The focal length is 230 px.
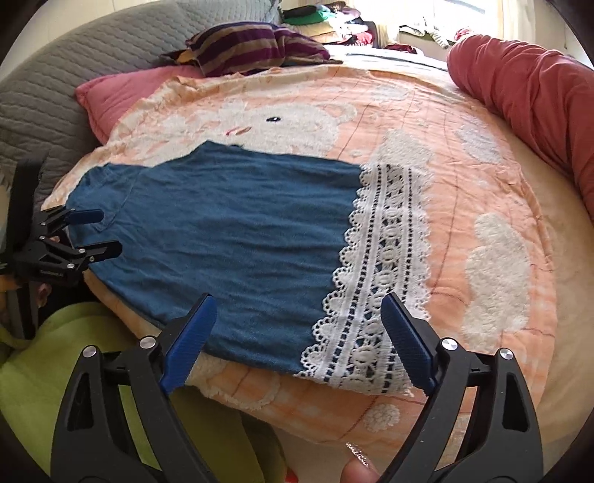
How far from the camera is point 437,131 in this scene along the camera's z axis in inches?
12.26

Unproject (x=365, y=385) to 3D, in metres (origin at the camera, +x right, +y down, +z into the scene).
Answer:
(0.035, 0.075, 0.095)

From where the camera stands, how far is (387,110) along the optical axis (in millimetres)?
377

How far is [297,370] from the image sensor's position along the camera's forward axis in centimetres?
11.0

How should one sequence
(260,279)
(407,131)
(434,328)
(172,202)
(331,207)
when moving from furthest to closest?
(407,131) > (172,202) > (331,207) > (260,279) > (434,328)

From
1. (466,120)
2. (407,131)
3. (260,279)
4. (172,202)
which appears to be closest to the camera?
(260,279)

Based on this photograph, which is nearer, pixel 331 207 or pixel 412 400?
pixel 412 400

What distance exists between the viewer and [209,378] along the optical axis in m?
0.137

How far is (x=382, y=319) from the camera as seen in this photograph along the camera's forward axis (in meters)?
0.108

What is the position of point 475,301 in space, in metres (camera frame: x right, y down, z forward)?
(0.131, 0.047, 0.125)

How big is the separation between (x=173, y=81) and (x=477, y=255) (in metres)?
0.890

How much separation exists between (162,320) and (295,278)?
109 mm

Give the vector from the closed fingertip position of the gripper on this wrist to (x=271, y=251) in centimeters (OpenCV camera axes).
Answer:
(-2.0, -2.6, 4.2)

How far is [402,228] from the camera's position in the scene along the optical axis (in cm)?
16.2

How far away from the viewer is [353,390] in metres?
0.098

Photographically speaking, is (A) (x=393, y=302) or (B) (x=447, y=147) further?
(B) (x=447, y=147)

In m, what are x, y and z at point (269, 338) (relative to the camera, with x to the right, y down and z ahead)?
(-0.017, 0.062, 0.129)

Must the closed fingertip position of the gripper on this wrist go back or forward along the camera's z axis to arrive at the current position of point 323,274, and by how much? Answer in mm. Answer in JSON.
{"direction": "forward", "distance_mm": 24}

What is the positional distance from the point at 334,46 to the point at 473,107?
135.5cm

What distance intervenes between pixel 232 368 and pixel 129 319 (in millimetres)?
123

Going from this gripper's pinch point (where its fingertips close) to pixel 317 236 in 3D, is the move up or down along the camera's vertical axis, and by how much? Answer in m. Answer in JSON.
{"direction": "up", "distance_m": 0.037}

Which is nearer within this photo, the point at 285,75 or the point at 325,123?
the point at 325,123

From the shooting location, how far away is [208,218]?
0.662ft

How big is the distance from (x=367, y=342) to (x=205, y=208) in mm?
184

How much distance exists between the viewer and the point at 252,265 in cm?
16.7

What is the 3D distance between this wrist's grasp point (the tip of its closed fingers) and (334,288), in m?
0.028

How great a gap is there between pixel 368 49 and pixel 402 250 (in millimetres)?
1594
